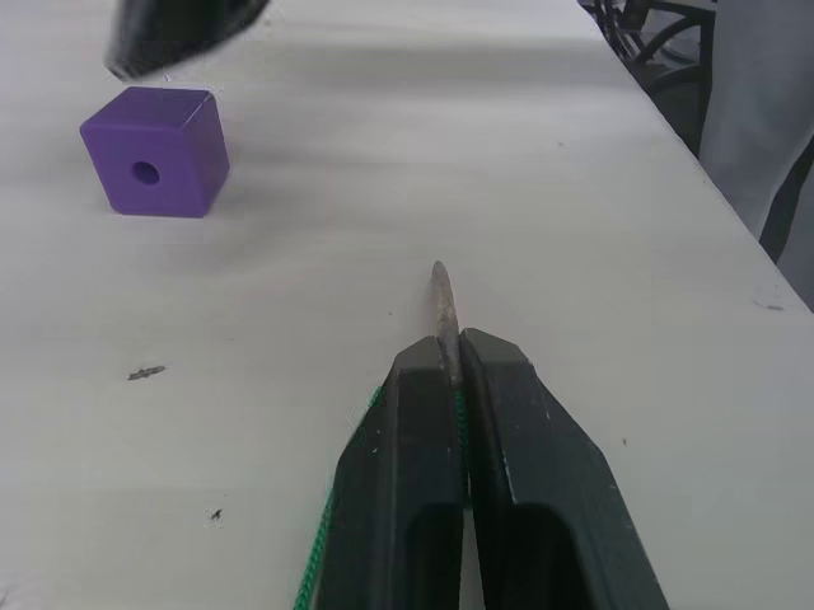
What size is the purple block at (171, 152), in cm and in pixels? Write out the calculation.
Real span: about 3.9 cm
Opposite edges: (89, 152), (225, 152)
Span in pixels = 225 - 89 = 136 px
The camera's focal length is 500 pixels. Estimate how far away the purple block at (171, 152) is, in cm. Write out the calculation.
Depth = focal length * real span / span in pixels = 500 * 3.9 / 136 = 14.3 cm
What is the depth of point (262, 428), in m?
0.104
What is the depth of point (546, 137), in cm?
20.6
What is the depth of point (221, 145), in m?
0.165
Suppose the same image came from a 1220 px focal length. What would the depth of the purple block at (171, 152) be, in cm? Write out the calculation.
Depth = focal length * real span / span in pixels = 1220 * 3.9 / 136 = 35.0 cm
